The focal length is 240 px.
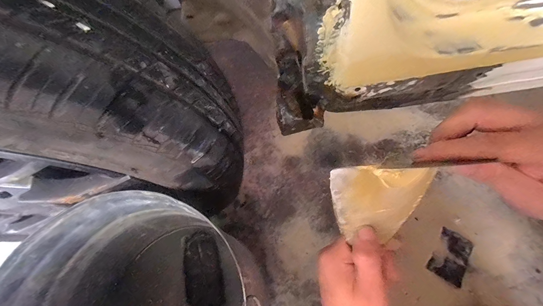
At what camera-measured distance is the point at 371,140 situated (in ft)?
2.219

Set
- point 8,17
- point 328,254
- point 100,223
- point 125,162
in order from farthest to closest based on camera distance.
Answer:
point 100,223 → point 328,254 → point 125,162 → point 8,17

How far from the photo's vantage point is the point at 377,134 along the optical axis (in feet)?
2.231

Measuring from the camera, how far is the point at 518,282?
0.522 m

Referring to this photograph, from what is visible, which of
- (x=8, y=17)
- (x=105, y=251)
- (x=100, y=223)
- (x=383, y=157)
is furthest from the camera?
(x=383, y=157)

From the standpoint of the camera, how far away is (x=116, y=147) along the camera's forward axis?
195mm

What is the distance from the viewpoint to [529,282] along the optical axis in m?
0.519

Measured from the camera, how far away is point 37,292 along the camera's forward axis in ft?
0.959

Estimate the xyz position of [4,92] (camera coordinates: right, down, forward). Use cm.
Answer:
(-15.8, -3.6, 14.3)

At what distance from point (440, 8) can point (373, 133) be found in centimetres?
42.7

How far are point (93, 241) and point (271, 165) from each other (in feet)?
1.367

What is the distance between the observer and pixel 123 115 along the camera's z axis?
0.183 m

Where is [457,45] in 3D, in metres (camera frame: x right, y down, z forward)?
(0.220, -0.126, 0.285)

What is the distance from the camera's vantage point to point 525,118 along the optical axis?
0.175m

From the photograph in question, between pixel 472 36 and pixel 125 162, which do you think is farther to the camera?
pixel 472 36

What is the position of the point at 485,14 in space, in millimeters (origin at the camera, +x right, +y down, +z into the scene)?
(257, -166, 288)

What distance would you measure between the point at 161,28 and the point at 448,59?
1.031 ft

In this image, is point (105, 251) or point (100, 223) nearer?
point (100, 223)

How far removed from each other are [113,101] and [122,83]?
16 mm

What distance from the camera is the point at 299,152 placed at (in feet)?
2.192

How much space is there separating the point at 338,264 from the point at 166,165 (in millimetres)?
189

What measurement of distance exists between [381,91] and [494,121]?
15.6 centimetres
